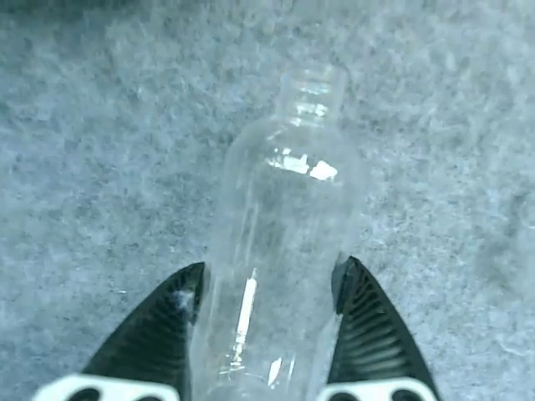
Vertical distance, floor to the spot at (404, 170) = 0 inches.
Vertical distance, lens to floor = 5 inches.
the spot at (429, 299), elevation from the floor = 0 inches.
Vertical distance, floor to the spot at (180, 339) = 2 inches.
